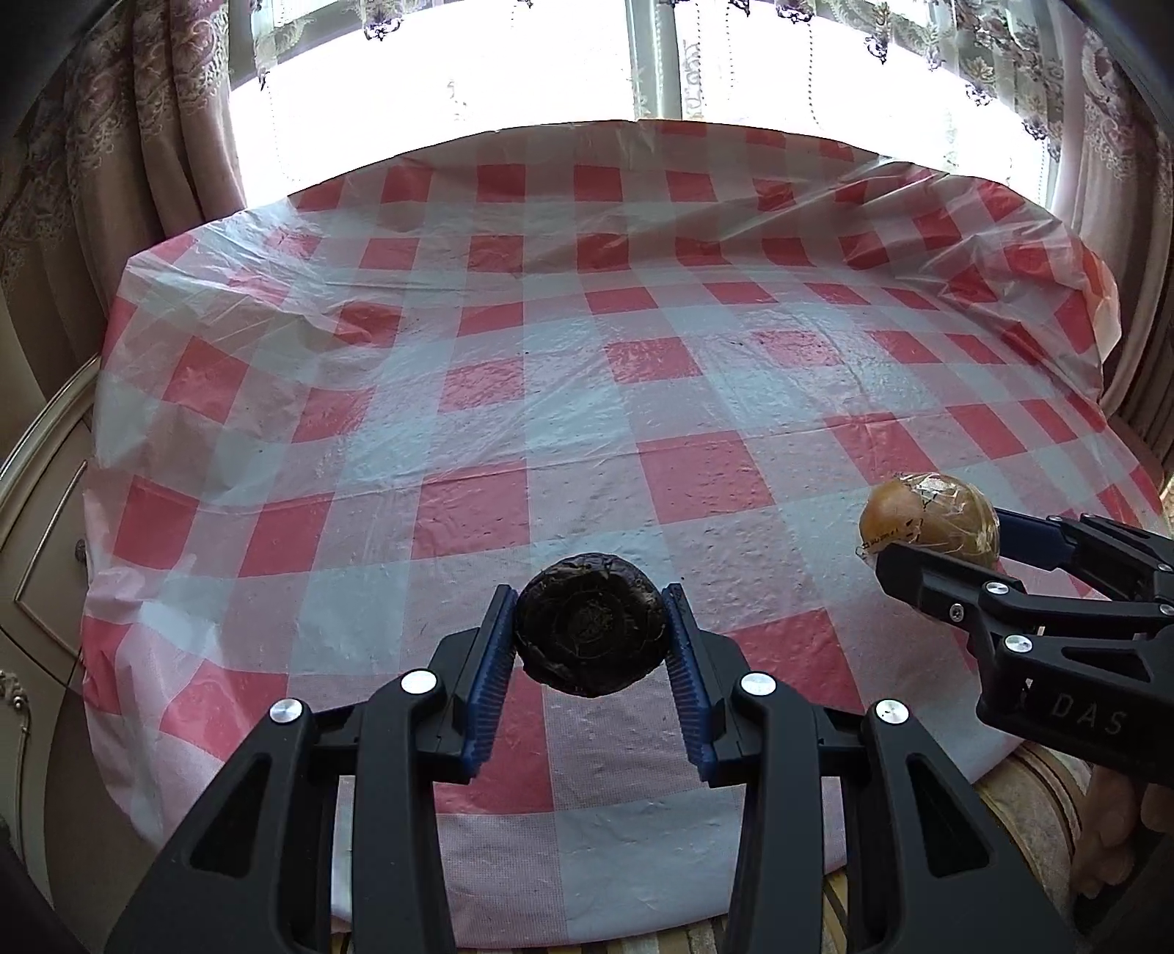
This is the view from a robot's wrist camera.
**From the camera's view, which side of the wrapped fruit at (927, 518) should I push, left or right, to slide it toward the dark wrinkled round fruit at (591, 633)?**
Right.

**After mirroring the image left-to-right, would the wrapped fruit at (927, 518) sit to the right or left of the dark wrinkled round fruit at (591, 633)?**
Left.

